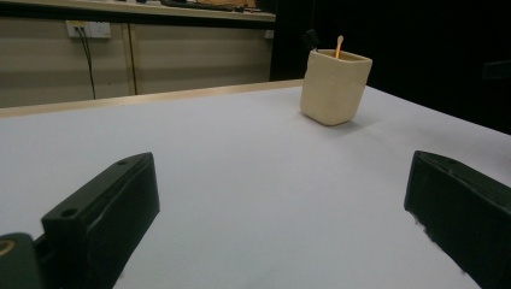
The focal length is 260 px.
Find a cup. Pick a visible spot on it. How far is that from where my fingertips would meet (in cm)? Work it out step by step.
Where the fingertips would meet: at (279, 159), depth ≈ 11.2 cm
Cup: at (334, 86), depth ≈ 40.3 cm
Ahead = object depth - fingertip depth = 40.3 - 11.2 = 29.1 cm
Right of the fingertips ≈ 11.2 cm
Down from the fingertips ≈ -9.7 cm
Total distance = sqrt(ahead^2 + right^2 + down^2) = sqrt(29.1^2 + 11.2^2 + (-9.7)^2) = 32.7 cm
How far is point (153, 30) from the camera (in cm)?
138.4
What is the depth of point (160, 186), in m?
0.262
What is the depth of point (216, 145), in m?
0.346
